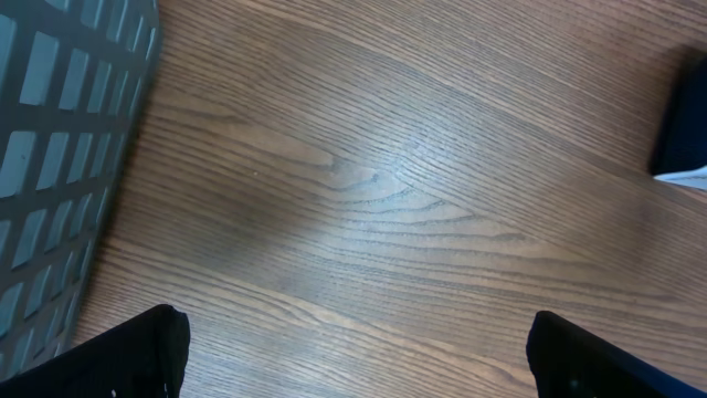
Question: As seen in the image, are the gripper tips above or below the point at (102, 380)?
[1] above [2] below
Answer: [1] above

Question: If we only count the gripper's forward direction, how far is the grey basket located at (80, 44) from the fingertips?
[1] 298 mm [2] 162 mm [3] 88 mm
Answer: [3] 88 mm

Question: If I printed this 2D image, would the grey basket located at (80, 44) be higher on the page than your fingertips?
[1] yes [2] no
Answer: [1] yes

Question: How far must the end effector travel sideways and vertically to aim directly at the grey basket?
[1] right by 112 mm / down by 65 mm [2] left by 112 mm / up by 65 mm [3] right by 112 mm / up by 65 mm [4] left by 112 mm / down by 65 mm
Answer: [2] left by 112 mm / up by 65 mm

